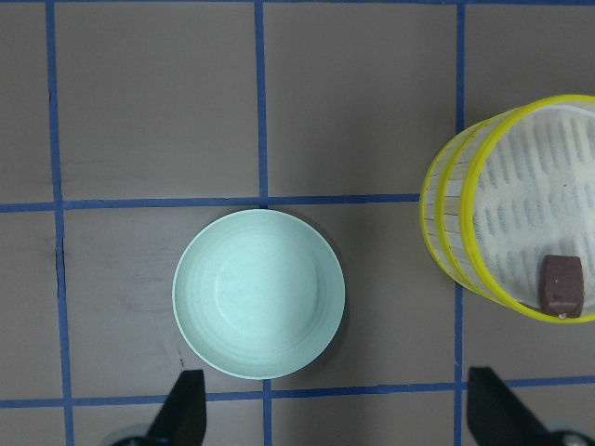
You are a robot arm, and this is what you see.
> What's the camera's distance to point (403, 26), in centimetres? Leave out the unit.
52.0
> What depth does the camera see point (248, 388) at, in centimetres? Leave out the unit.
53.2
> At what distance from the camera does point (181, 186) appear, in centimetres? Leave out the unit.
51.6
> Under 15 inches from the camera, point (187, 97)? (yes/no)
no
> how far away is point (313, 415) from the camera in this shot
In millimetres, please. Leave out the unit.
538
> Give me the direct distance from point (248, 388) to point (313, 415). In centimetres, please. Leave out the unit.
8.9
